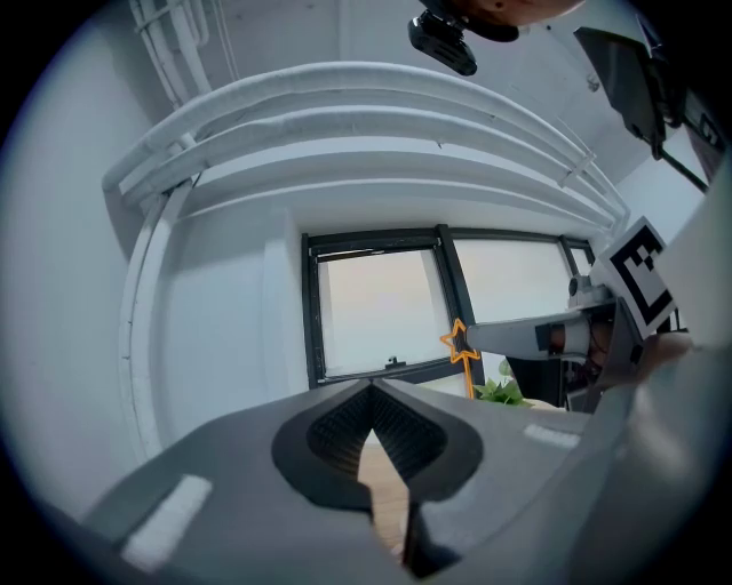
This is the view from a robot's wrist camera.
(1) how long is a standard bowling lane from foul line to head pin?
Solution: 60 feet, about 18.3 m
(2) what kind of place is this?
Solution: Indoor room with white walls
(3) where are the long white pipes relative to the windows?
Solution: The white pipes run along above the windows.
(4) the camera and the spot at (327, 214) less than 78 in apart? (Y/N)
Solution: Y.
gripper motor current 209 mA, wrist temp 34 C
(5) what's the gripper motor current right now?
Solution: The gripper motor current is 209 mA.
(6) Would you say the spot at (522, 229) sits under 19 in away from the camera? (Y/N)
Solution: N.
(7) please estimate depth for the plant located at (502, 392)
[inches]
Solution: Around 14.7 in.
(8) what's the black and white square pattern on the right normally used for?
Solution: It's a marker that helps a camera track position and orientation.
